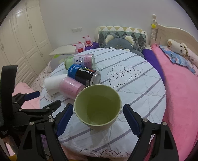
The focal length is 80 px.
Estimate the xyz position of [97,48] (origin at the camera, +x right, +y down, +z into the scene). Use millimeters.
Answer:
(-4, -244, 478)

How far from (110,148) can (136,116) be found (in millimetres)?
128

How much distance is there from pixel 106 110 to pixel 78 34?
1467 mm

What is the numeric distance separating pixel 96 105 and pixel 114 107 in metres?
0.051

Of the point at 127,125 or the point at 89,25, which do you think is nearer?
the point at 127,125

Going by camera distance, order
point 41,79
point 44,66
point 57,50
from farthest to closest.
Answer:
1. point 44,66
2. point 57,50
3. point 41,79

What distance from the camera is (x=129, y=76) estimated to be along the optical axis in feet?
0.905

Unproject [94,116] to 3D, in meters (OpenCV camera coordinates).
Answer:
(-0.007, 0.082, 0.191)

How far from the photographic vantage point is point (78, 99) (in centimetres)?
13.2

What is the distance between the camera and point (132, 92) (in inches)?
9.01

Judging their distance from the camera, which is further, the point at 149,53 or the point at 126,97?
the point at 149,53

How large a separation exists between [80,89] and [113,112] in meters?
0.108

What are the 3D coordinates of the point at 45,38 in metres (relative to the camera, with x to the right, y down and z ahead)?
(-1.292, -1.145, 1.316)

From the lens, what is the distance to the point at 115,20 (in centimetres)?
79.1

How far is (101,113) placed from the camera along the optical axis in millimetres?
192

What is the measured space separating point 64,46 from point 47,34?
0.630 metres

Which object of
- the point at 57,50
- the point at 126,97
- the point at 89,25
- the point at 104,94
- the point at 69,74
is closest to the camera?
the point at 104,94

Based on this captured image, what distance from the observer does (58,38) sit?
133.9 cm

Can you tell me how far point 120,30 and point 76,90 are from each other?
1.006 metres

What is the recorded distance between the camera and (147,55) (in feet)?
2.092

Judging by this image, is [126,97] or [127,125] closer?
[127,125]

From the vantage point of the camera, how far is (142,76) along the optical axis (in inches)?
10.57

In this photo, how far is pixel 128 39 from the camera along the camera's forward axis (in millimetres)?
733
